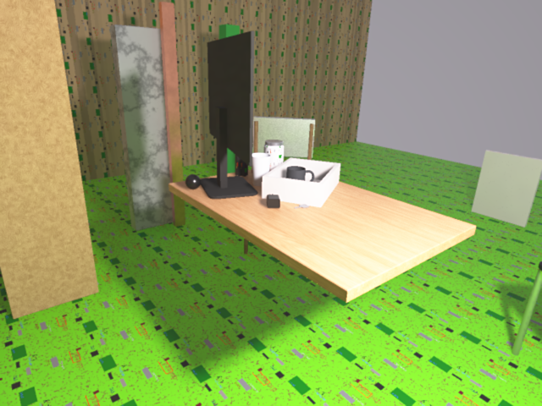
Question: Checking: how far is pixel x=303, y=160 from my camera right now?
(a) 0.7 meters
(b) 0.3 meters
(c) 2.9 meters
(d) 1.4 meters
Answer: d

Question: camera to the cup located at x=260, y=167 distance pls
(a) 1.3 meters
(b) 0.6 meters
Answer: a

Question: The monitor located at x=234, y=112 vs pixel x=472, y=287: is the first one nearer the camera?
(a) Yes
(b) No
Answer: a

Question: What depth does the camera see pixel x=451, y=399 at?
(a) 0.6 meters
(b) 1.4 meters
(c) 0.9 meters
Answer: b

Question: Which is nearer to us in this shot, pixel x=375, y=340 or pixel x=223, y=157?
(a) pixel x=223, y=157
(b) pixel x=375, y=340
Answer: a

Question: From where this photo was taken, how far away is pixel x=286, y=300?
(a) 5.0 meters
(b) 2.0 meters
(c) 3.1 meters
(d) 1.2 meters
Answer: b

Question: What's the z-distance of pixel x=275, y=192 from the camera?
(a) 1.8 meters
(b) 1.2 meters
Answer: b

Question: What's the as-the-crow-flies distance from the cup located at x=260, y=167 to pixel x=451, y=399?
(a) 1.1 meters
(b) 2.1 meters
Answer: a

